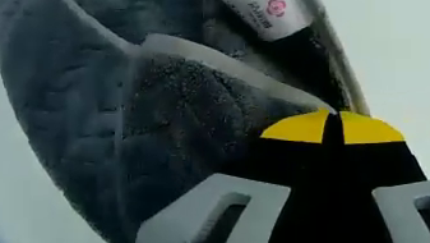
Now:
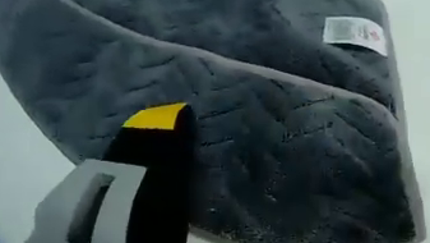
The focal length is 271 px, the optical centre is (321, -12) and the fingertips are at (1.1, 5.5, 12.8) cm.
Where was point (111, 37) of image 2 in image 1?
[97, 37]
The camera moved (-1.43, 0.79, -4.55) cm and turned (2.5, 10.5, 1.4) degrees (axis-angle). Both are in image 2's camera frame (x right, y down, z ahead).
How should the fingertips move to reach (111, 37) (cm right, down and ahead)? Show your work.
In image 1: (97, 37)
Lens distortion: too large to triangulate
Depth by eye: about 14.3 cm
Right of the camera: about -14.5 cm
Down from the camera: about 3.4 cm
From the fingertips = (right, down, depth) - fingertips = (-14.5, 3.4, 14.3) - (1.1, 5.5, 12.8) = (-15.6, -2.1, 1.5) cm
Between the fingers? no
